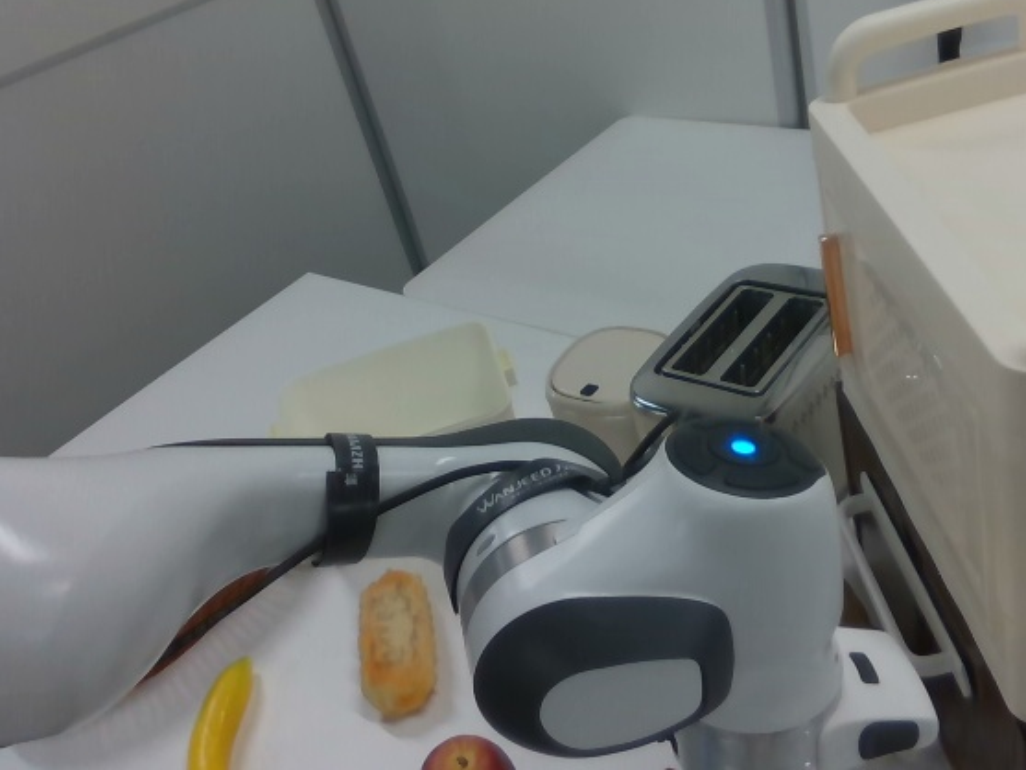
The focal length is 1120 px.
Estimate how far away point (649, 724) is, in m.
0.47
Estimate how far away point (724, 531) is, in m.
0.46
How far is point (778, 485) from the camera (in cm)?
46.9
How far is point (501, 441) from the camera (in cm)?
56.9
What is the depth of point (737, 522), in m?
0.46
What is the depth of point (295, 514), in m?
0.53
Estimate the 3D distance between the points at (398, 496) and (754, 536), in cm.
18.3
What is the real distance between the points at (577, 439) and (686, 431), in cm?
9.1
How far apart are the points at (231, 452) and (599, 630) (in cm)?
18.9
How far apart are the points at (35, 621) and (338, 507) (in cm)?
16.0
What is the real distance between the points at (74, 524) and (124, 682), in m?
0.07
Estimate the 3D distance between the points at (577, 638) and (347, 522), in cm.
14.5
